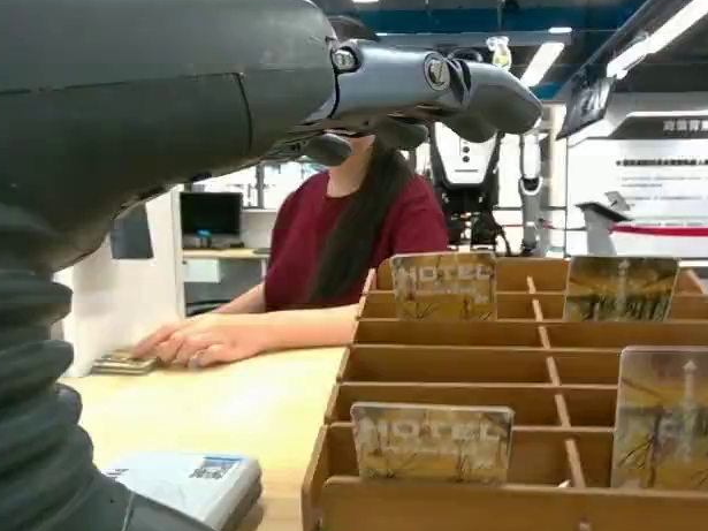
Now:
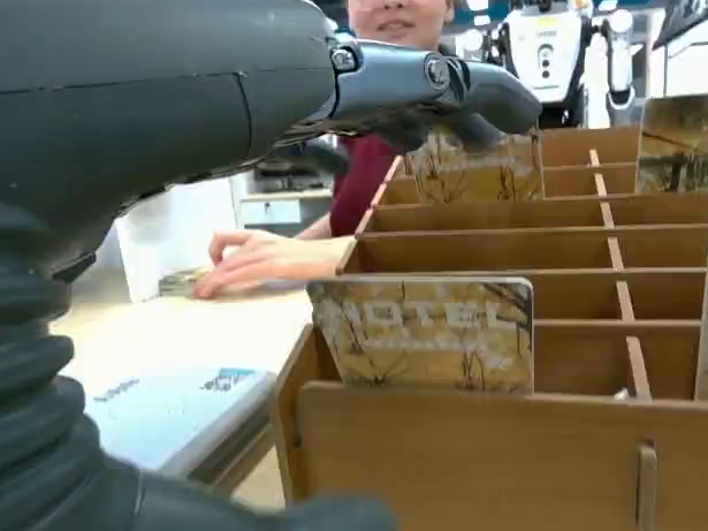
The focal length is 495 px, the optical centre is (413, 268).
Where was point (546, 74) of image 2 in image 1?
[466, 159]
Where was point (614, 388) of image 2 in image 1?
[559, 479]
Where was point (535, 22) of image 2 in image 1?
hidden
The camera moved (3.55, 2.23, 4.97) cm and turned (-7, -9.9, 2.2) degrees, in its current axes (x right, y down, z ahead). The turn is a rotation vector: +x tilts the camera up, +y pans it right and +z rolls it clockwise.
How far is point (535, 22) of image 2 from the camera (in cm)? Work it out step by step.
Same point in image 1: hidden, so can't triangulate
Estimated depth ~ 177.7 cm
